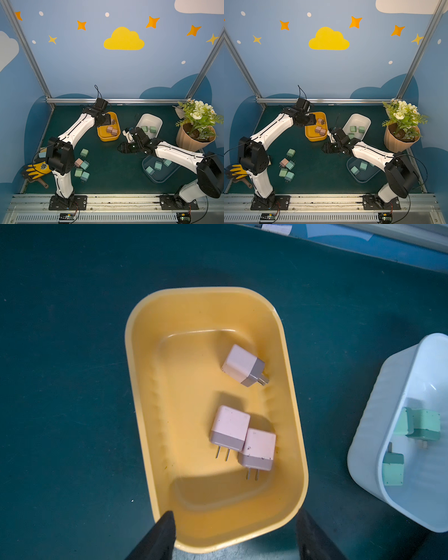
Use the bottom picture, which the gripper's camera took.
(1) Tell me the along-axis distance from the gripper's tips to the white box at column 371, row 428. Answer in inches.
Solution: 6.2
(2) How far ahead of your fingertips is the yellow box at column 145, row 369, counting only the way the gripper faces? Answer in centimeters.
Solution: 13.0
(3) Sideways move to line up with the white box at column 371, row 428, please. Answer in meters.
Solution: 0.191 to the right
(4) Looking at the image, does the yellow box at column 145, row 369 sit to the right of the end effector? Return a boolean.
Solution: False
